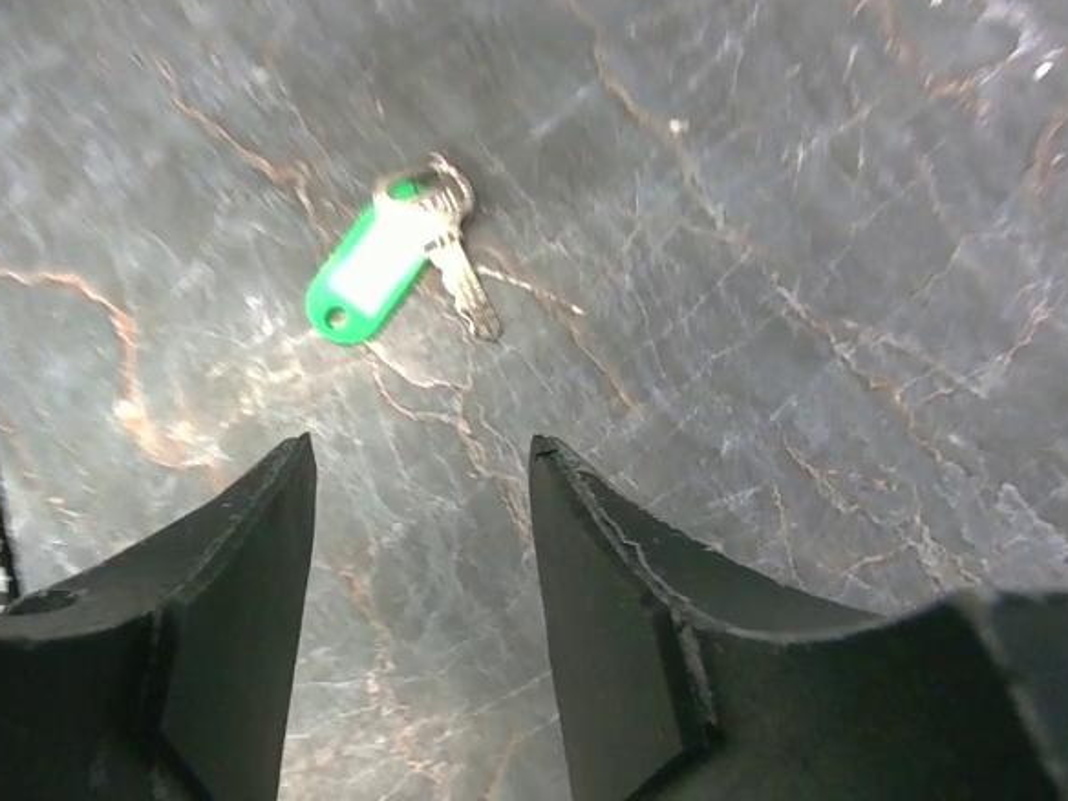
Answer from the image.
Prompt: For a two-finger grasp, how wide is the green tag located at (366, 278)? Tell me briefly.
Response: Close to 0.023 m.

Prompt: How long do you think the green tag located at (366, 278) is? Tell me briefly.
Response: Somewhere around 0.036 m.

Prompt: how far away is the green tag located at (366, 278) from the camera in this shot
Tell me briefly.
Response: About 0.213 m.

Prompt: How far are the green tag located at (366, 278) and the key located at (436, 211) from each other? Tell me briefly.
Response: 0.026 m

